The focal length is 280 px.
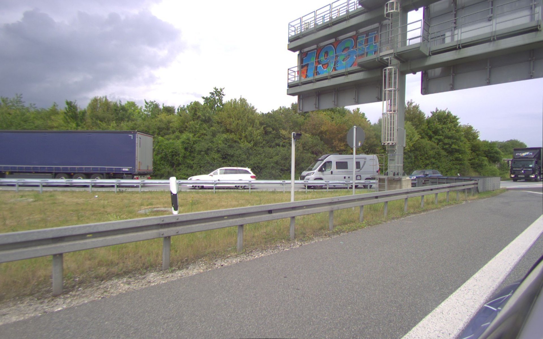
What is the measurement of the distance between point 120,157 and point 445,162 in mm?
36453

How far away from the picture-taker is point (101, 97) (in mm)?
35308

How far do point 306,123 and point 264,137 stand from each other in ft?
21.1

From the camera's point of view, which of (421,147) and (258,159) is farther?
(421,147)

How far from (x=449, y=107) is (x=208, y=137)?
3223 cm

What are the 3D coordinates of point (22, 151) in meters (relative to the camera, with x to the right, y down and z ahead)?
(-17.86, -1.02, 20.43)

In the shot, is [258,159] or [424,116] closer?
[258,159]

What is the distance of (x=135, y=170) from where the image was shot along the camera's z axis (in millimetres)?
20089

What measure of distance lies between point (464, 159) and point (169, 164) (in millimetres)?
37062

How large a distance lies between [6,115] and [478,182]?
41367 mm

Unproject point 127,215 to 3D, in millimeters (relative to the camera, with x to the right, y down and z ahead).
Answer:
(-4679, 1567, 9334)

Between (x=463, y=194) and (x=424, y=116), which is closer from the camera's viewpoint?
(x=463, y=194)

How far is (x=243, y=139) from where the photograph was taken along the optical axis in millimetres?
28659

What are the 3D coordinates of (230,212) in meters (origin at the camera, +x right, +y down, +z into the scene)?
(-1.22, 1.45, 9.23)

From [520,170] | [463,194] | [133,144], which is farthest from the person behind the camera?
[520,170]

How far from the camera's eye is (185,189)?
17725 millimetres

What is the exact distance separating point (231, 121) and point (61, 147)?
14287 millimetres

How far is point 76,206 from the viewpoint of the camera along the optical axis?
1046 centimetres

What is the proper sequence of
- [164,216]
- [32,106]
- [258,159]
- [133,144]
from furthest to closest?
[32,106], [258,159], [133,144], [164,216]

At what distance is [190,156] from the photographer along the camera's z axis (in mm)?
27719

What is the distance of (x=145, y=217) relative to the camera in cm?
860

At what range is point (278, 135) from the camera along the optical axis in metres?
31.7

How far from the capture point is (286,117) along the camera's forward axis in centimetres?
3431
